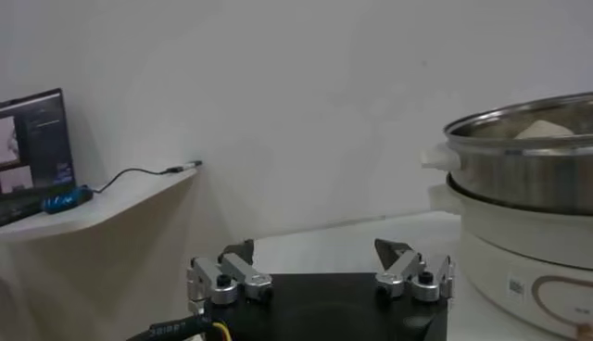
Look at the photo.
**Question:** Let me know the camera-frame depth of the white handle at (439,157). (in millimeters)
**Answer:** 389 mm.

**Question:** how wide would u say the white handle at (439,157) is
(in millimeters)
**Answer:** It's about 46 mm across.

